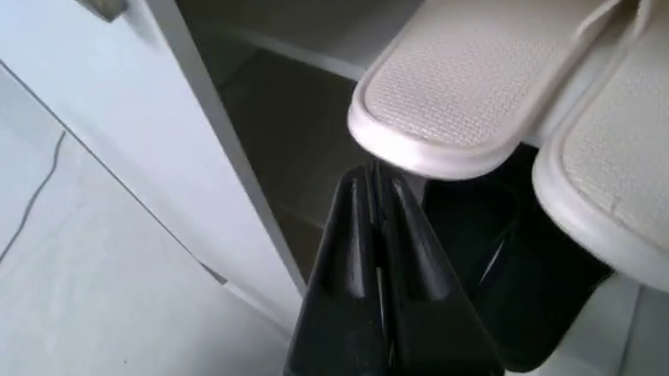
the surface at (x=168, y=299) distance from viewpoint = 32.1 in
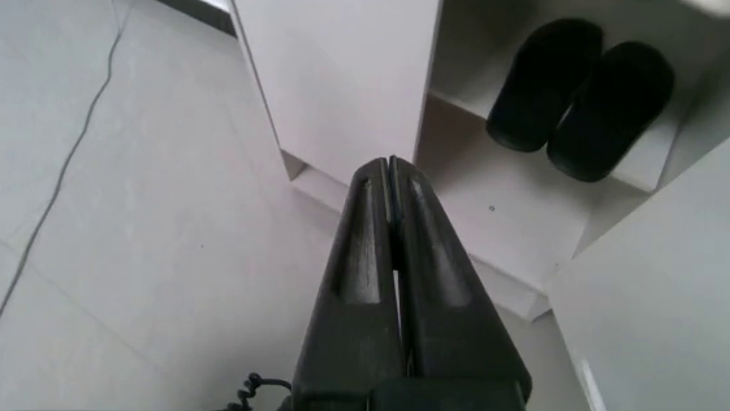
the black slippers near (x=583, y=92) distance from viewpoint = 20.7 in
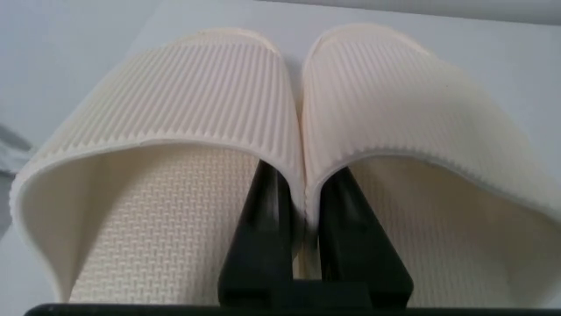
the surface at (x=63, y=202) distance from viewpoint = 6.2 in
